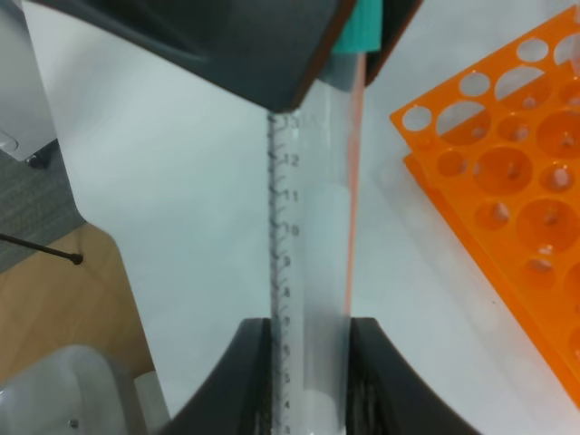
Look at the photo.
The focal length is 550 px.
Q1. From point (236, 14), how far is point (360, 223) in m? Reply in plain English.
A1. Point (236, 14) and point (360, 223) are 0.296 meters apart.

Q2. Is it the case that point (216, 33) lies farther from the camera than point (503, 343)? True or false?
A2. false

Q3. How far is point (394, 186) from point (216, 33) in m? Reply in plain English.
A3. Straight-line distance, point (394, 186) to point (216, 33): 0.301 meters.

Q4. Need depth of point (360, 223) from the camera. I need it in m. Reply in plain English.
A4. Along the camera's viewing axis, point (360, 223) is 0.369 meters out.

